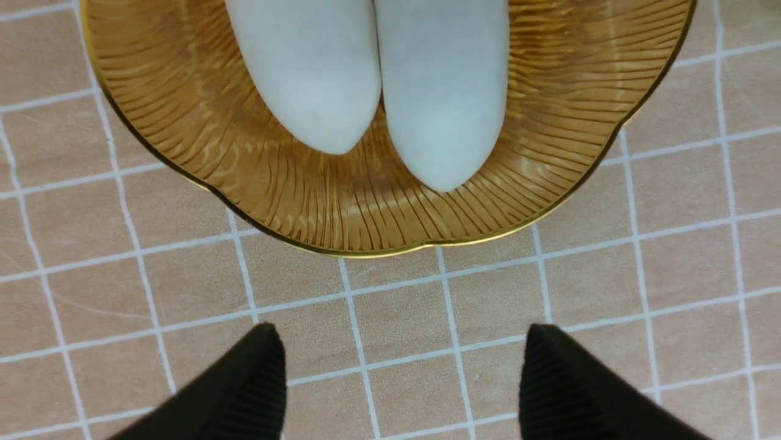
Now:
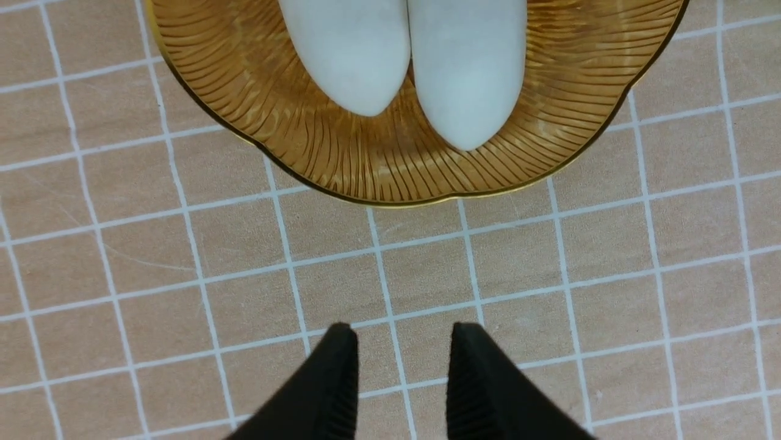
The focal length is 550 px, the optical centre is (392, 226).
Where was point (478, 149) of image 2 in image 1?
[456, 188]
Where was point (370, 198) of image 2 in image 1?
[337, 246]
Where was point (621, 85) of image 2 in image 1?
[611, 123]
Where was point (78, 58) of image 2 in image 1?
[15, 86]
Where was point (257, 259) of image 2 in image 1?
[218, 305]
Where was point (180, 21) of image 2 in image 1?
[125, 52]
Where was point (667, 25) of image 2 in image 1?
[664, 58]
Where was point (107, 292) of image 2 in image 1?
[56, 342]
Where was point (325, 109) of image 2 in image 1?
[290, 143]
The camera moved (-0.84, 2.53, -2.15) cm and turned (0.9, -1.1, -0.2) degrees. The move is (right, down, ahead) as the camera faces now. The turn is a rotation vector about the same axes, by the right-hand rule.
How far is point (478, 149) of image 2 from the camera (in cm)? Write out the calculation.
In image 1: (456, 188)
Lens distortion: small
Without the rotation = (456, 188) rotated by (-0.9, 1.1, 0.2) degrees = (467, 197)
Shift in y = 197 - 149 = 48 px
Pixels from centre = 197 - 226 = -29 px
Depth = (focal length * move down - pixels from centre * move ahead) / shift = (550 * 2.53 - (-29) * (-2.15)) / 48 = (1391.5 - 62.35) / 48 = 1329.15 / 48 = 27.7 cm
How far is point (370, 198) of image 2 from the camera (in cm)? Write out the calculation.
In image 1: (337, 246)
Lens distortion: small
Without the rotation = (337, 246) rotated by (-0.9, 1.1, 0.2) degrees = (348, 254)
Shift in y = 254 - 198 = 56 px
Pixels from centre = 254 - 226 = 28 px
Depth = (focal length * move down - pixels from centre * move ahead) / shift = (550 * 2.53 - 28 * (-2.15)) / 56 = (1391.5 - (-60.2)) / 56 = 1451.7 / 56 = 25.9 cm
